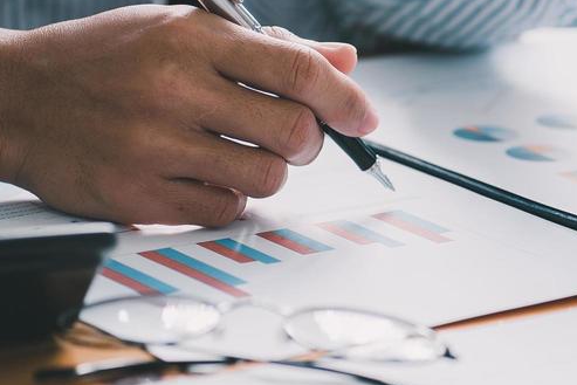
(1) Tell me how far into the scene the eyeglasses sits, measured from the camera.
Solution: 30.7 in
